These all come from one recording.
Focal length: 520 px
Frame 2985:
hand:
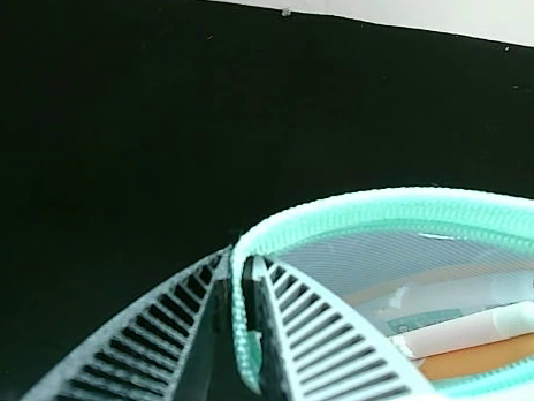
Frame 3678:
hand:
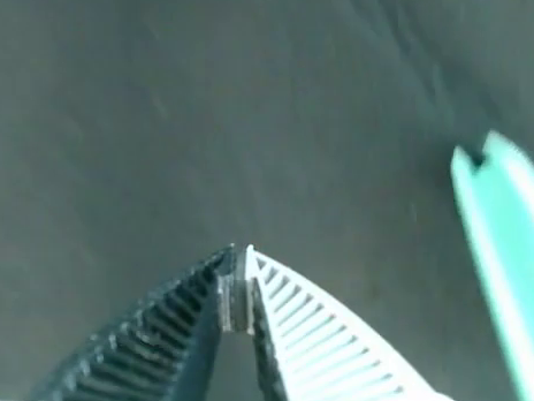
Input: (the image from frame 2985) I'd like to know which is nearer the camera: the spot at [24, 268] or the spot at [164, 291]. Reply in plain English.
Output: Going with the spot at [164, 291].
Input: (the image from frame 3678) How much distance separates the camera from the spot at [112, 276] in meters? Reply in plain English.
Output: Roughly 0.257 m.
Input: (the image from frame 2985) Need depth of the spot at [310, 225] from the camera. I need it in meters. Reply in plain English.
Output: 0.142 m, roughly.
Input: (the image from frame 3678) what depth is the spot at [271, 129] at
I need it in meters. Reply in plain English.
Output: 0.244 m, roughly.
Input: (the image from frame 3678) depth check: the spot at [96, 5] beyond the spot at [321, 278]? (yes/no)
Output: No
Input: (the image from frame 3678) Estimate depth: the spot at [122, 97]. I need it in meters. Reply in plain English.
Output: 0.238 m, roughly.
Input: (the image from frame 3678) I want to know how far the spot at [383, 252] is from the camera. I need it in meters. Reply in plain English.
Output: It's about 0.262 m away.
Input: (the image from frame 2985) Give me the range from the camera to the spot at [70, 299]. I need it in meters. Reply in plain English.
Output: It's 0.314 m away.
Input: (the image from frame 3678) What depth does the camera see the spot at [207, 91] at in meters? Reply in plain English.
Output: Maybe 0.239 m.
